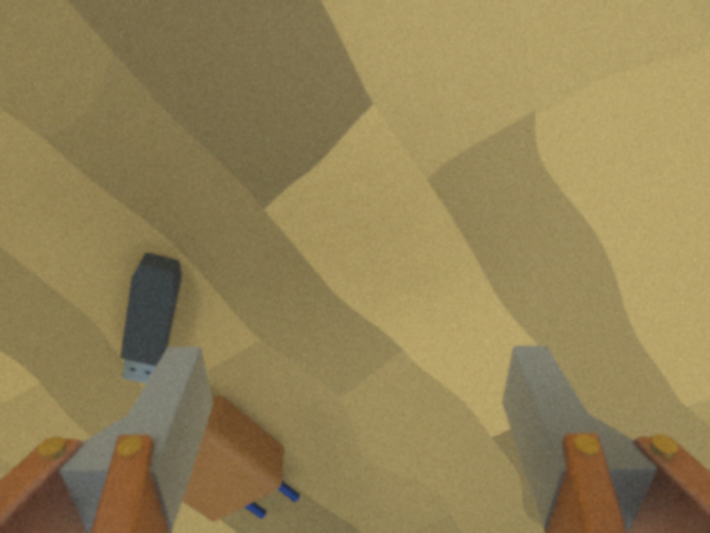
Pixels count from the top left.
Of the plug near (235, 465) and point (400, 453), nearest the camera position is the plug near (235, 465).
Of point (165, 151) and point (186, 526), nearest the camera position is point (165, 151).
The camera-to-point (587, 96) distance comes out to 0.15 metres.
